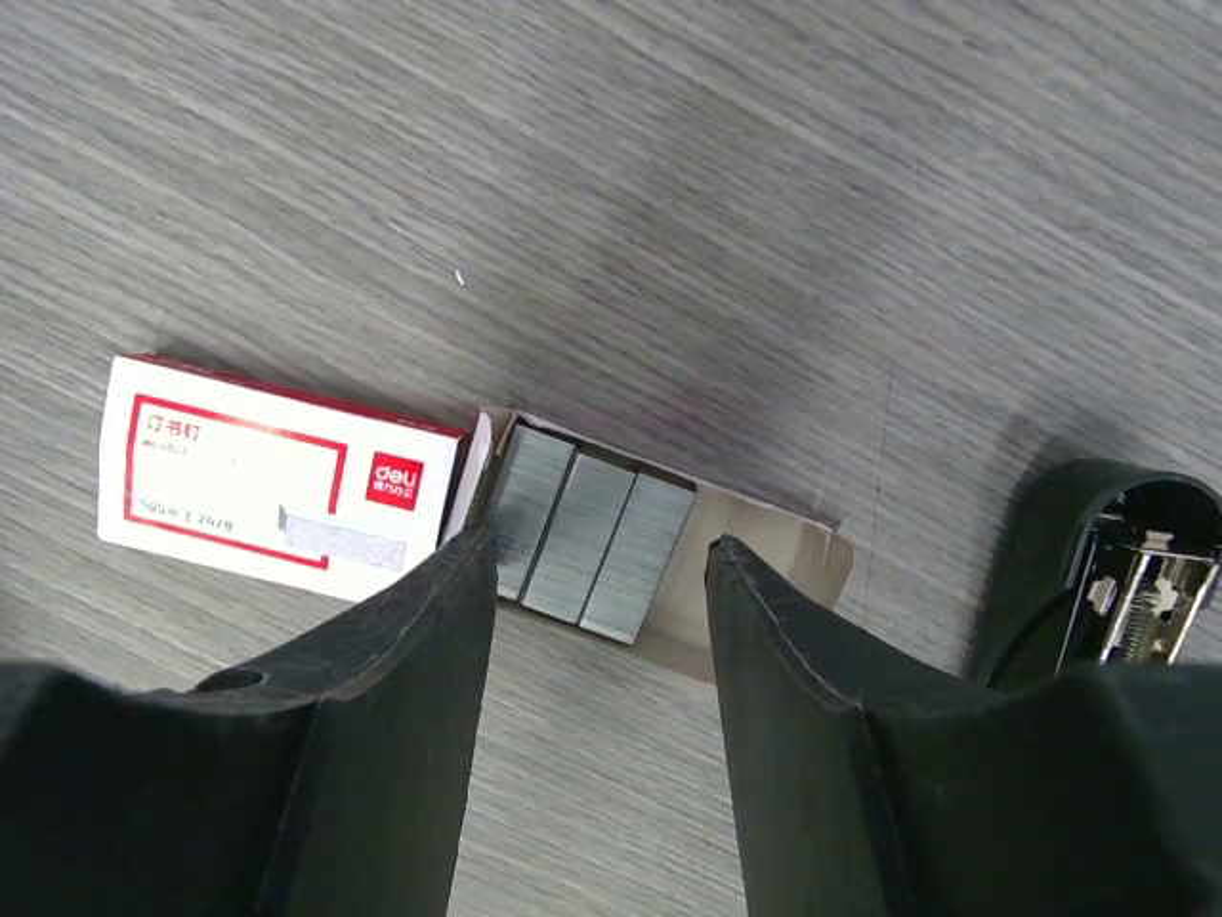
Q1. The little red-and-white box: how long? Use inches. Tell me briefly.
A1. close to 2.7 inches

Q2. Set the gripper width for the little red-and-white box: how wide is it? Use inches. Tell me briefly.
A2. I'd put it at 1.5 inches.

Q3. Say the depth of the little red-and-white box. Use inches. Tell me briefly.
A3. Maybe 5.8 inches.

